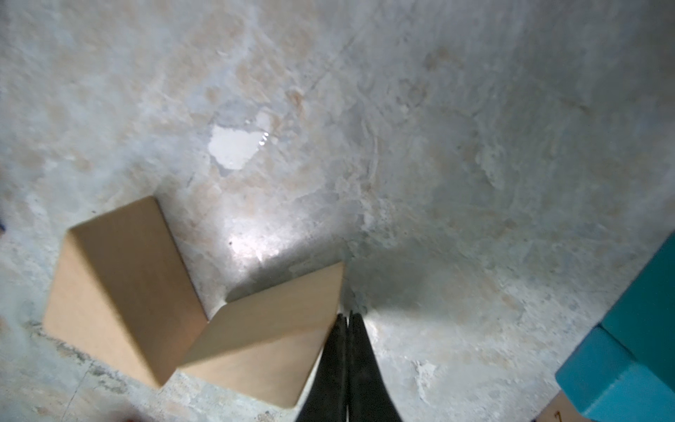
camera depth of point column 165, row 136: 8.1 centimeters
lens-to-point column 382, row 23 distance: 6.9 centimeters
depth reading for point column 301, row 90: 7.5 centimeters
distance from camera to point column 492, row 29: 6.9 centimeters
measured distance point column 507, row 47 to point column 492, row 29: 0.7 centimeters
closer: point column 489, row 282 or point column 507, row 47: point column 507, row 47
viewer distance to point column 86, row 120: 8.0 centimeters
